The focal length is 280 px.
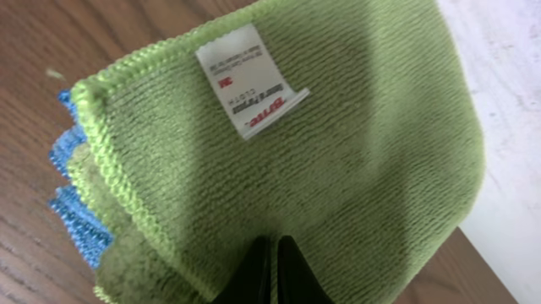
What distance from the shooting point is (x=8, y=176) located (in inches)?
5.97

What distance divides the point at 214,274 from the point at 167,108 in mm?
54

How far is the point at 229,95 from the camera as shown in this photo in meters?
0.093

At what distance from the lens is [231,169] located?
0.298 ft

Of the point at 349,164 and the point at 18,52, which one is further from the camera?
the point at 18,52

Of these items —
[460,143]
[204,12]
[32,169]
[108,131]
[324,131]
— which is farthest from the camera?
[204,12]

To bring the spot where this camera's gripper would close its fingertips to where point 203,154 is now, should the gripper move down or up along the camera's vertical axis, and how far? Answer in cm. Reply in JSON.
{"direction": "up", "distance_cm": 3.3}

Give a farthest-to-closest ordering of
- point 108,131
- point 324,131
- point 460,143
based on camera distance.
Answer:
point 460,143 → point 324,131 → point 108,131

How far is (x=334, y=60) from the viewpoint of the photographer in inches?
4.20

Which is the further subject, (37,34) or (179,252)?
(37,34)

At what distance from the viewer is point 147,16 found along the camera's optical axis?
19.6 centimetres

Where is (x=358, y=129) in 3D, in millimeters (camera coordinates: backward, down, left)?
(-108, -9, -34)

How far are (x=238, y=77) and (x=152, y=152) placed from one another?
37mm

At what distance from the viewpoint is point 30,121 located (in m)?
0.159

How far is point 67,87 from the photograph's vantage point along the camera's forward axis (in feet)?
0.553

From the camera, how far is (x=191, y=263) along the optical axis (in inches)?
3.29

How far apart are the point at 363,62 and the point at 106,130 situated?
0.095 m

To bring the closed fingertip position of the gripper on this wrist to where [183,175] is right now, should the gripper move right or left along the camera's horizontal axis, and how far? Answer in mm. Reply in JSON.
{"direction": "left", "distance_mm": 27}

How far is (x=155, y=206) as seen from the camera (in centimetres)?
8.1

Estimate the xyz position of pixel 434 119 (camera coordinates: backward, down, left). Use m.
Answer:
(-0.122, -0.015, -0.072)

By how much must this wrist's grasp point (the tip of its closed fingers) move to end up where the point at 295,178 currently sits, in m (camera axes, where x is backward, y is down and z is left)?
(-0.003, -0.024, -0.009)

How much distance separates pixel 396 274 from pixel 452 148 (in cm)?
6.2

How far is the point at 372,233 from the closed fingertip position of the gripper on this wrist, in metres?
0.042

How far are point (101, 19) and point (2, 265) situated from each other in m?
0.157

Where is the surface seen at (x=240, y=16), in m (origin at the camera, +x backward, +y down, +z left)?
(-0.096, -0.048, 0.011)

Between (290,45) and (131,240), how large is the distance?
0.278 feet

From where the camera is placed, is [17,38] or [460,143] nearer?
[460,143]
